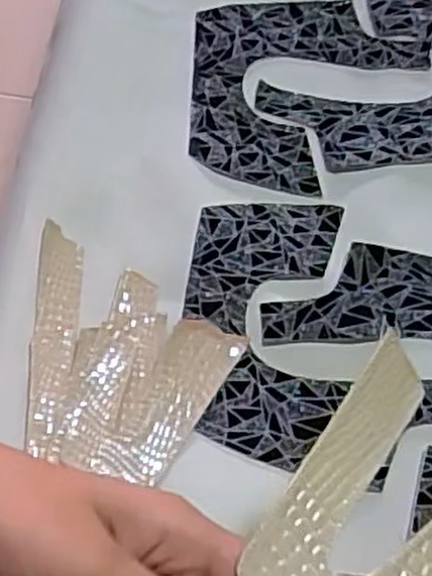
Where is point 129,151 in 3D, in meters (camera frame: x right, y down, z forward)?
(-0.063, -0.099, 0.553)

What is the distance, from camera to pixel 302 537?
273 millimetres

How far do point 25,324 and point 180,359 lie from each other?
0.10 m

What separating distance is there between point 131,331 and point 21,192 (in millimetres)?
139

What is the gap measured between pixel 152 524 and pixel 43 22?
1392mm

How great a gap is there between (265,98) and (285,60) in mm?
44

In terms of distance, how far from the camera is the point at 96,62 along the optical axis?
1.924ft

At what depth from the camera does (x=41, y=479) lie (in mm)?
256

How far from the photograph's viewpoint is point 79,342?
0.47m

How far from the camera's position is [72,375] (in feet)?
1.53

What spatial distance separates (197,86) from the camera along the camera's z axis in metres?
0.58

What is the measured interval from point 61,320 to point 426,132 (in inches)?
11.68

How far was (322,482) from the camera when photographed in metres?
0.28

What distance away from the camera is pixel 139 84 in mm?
579

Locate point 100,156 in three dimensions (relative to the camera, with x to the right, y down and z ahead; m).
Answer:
(-0.084, -0.095, 0.551)

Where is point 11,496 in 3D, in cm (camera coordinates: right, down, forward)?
(-6.5, 6.6, 24.8)

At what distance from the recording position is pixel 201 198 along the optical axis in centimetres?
53.1

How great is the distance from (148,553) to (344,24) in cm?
48.5
